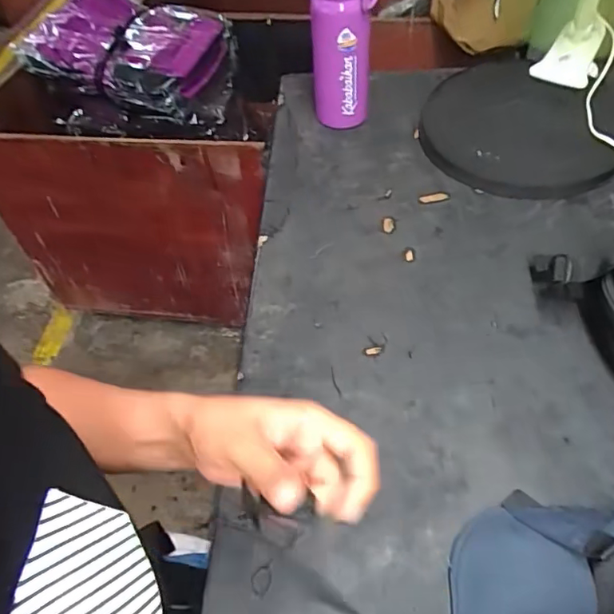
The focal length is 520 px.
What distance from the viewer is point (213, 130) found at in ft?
4.334

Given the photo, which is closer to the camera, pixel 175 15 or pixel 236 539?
pixel 236 539

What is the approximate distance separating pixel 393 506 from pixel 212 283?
1.016m

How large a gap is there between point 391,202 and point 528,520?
1.341ft

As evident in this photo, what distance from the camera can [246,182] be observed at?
3.606 ft

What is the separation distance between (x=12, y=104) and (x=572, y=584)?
143.7cm

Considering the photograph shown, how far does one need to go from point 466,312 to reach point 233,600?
0.356 m

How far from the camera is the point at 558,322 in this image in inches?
21.18

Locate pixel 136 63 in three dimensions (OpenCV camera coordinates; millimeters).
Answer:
(-408, -585, 1261)

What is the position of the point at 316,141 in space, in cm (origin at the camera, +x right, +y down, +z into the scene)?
(1.4, -24.2, 76.3)

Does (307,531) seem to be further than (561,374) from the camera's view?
No

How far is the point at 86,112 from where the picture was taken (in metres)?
1.354

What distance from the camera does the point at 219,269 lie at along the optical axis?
52.09 inches

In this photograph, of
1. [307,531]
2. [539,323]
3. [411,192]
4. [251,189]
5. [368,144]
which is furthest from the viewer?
[251,189]

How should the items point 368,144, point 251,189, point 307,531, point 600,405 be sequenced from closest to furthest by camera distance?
1. point 307,531
2. point 600,405
3. point 368,144
4. point 251,189

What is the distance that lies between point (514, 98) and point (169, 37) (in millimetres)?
948

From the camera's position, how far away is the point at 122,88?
1.272 meters

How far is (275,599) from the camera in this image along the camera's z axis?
0.395 meters

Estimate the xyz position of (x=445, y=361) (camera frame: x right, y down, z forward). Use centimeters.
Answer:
(14.0, 5.5, 52.3)

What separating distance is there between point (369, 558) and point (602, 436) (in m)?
0.238

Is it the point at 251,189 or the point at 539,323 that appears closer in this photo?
the point at 539,323

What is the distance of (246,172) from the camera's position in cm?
107.8

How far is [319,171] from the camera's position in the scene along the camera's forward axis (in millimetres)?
719
